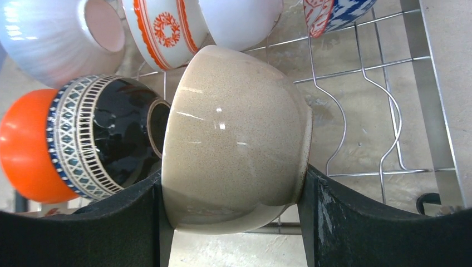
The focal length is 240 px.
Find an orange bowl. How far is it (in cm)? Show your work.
Location: (33, 176)
Endpoints: (23, 95), (43, 202)
Size in the image = sqrt((43 - 23)^2 + (202 - 95)^2) = 109 px
Physical size ≈ 9.2 cm
Distance from the camera = focal length * physical size / size in the image = 240 * 9.2 / 109 = 20.3 cm
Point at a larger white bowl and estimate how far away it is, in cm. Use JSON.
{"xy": [63, 35], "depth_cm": 21.8}
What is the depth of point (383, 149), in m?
0.219
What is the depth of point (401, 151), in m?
0.213
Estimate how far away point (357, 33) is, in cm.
24.3
